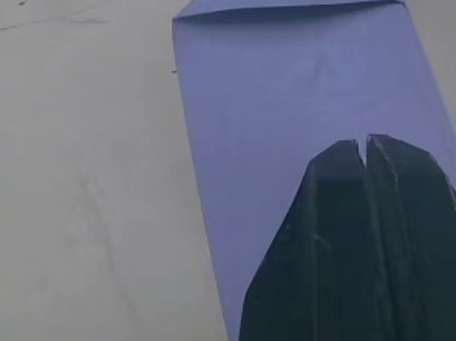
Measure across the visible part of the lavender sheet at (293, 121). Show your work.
True span ≈ 4.8 cm
Edge pixels: (193, 160), (430, 69)
Apparent span = √((430 - 193)² + (160 - 69)²) = 254 px
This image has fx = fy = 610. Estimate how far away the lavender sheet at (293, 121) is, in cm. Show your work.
Distance from the camera = focal length · true span / apparent span = 610 · 4.8 / 254 = 11.5 cm
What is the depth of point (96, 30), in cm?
12.0
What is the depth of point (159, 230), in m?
0.100
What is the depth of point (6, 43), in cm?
11.8
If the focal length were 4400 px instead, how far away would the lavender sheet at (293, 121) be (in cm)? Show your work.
Distance from the camera = focal length · true span / apparent span = 4400 · 4.8 / 254 = 83.1 cm
